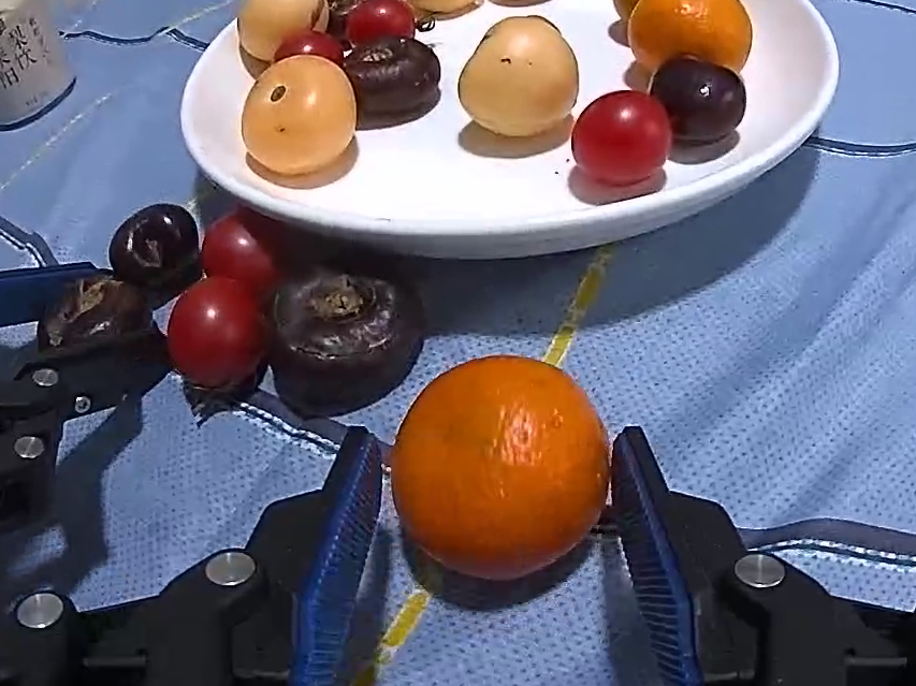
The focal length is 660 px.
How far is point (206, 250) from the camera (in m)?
0.19
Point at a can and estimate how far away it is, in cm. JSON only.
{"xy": [1, 23], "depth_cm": 28.5}
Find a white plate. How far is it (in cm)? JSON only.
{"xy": [407, 192], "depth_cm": 21.6}
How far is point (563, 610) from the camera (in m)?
0.13
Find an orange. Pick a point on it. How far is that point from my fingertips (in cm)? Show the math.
Where the fingertips would meet: pixel (504, 459), depth ≈ 12.9 cm
Orange: pixel (503, 444), depth ≈ 10.9 cm
Ahead = object depth - fingertip depth = 10.9 - 12.9 = -2.0 cm
Right of the fingertips ≈ 0.0 cm
Down from the fingertips ≈ -0.8 cm
Straight-line distance = √(ahead² + right² + down²) = √((-2.0)² + 0.0² + (-0.8)²) = 2.2 cm
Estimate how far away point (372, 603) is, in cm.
13.2
